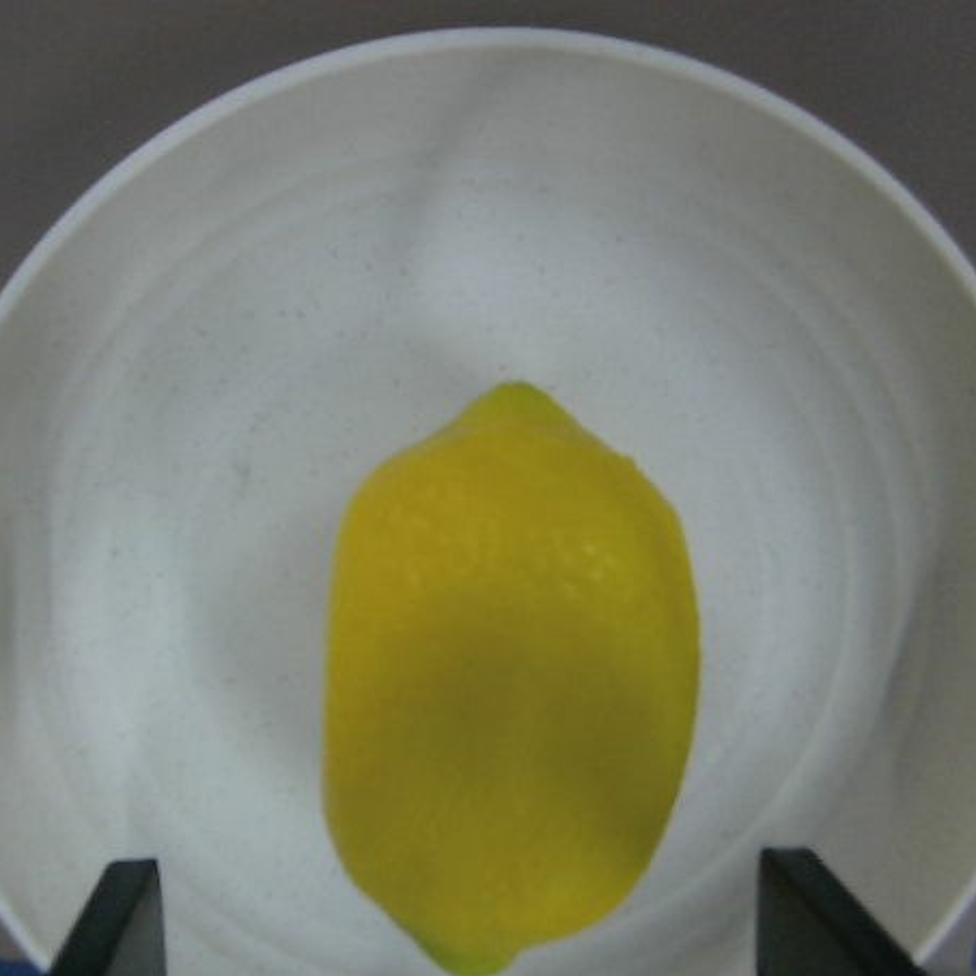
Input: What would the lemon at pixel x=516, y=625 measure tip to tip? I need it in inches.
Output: 3.6 inches.
